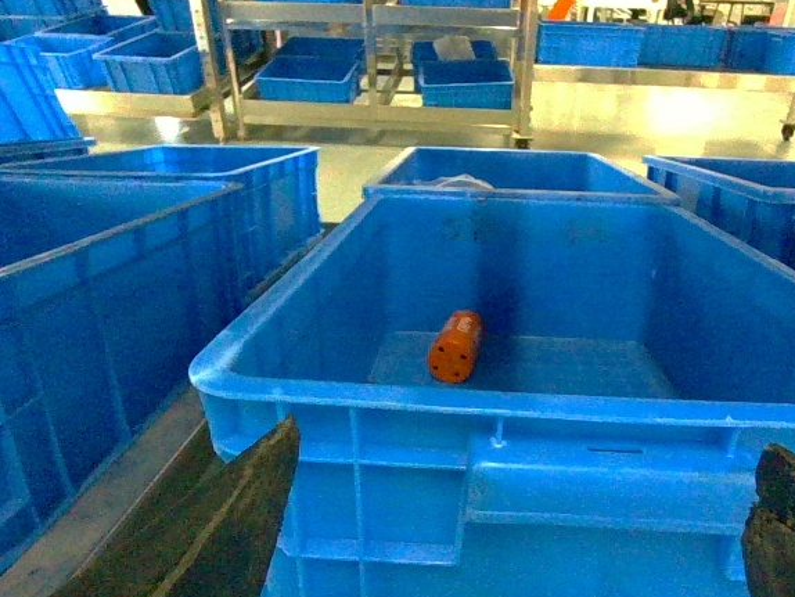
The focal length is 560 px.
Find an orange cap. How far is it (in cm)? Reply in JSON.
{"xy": [456, 346], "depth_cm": 51.6}
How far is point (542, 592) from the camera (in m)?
0.23
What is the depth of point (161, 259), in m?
0.46
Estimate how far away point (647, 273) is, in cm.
59.1
